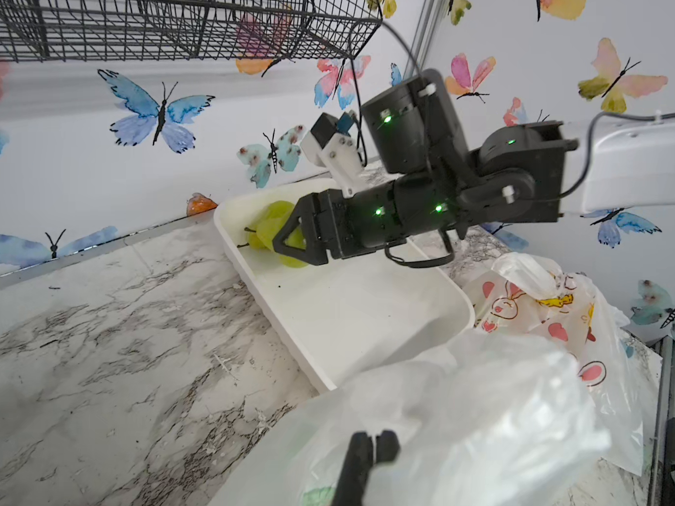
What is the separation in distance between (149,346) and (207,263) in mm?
136

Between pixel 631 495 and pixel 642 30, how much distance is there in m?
0.657

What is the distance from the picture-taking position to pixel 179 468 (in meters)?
0.325

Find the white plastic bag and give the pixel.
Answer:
(450, 416)

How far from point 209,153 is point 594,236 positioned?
2.495ft

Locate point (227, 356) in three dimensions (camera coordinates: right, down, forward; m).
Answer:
(-0.130, 0.118, 0.409)

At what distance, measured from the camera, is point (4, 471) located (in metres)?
0.305

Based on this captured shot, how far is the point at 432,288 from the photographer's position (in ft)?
1.646

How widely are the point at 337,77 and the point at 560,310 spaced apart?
0.545 m

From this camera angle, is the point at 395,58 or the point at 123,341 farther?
the point at 395,58

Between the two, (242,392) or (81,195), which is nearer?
(242,392)

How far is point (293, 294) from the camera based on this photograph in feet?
1.598

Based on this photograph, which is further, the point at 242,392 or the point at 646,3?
the point at 646,3

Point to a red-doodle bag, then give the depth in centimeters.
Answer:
(551,310), 41.0 centimeters

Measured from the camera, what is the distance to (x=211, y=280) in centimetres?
48.1

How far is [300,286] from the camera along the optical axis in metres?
0.500

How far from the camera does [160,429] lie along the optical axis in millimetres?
345

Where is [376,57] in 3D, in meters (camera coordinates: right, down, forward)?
(0.087, -0.386, 0.696)

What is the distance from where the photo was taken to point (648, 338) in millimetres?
639
